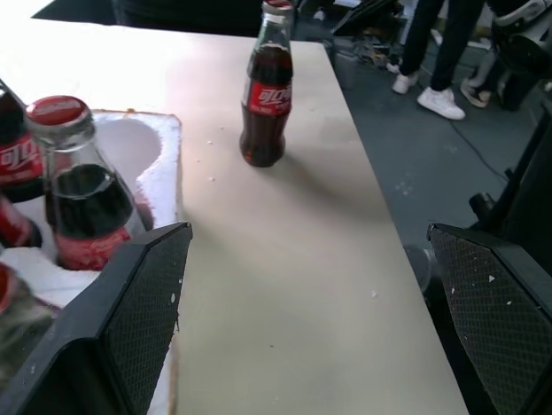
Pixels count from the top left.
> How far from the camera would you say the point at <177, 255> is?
9 cm
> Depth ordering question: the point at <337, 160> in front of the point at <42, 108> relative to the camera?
no
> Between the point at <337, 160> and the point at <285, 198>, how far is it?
10 cm
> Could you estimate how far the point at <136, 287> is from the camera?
7 cm
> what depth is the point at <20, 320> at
12 cm
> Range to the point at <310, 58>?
62 cm
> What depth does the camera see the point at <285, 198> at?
38 cm
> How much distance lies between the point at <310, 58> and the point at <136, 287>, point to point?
62 cm
